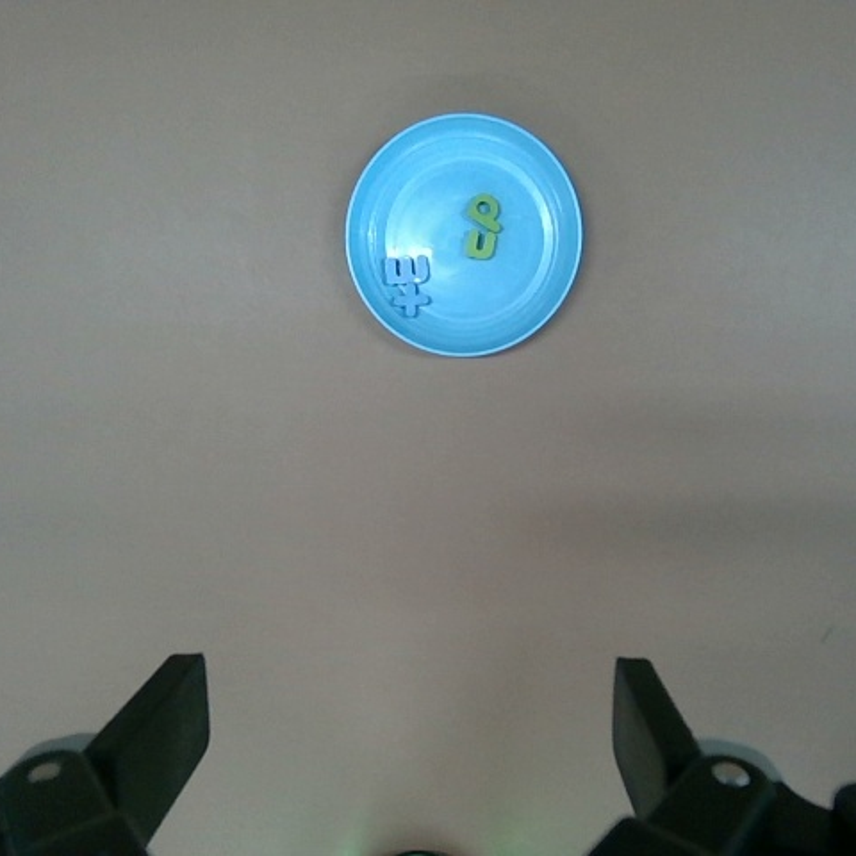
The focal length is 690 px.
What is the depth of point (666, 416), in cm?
62.5
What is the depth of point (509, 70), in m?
0.583
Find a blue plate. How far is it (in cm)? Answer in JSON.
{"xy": [466, 222], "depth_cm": 59.9}
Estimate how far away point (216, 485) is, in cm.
65.1
